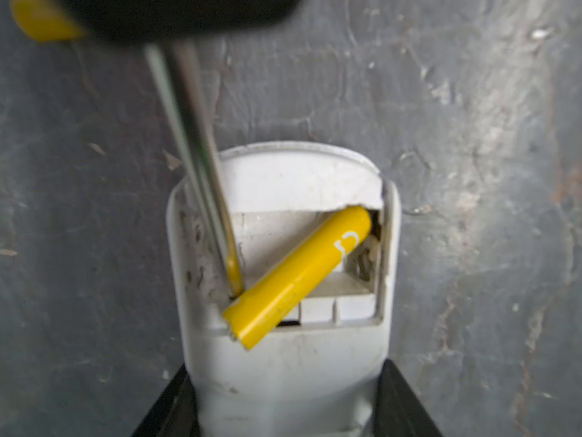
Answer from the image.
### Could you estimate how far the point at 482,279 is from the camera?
It's roughly 0.088 metres from the lens.

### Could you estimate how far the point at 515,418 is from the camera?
It's roughly 0.101 metres from the lens.

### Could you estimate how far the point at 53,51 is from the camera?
It's roughly 0.081 metres from the lens.

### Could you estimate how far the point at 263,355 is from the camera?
It's roughly 0.075 metres from the lens.

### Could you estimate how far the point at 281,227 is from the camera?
It's roughly 0.075 metres from the lens.

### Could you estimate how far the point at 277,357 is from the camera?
It's roughly 0.076 metres from the lens.

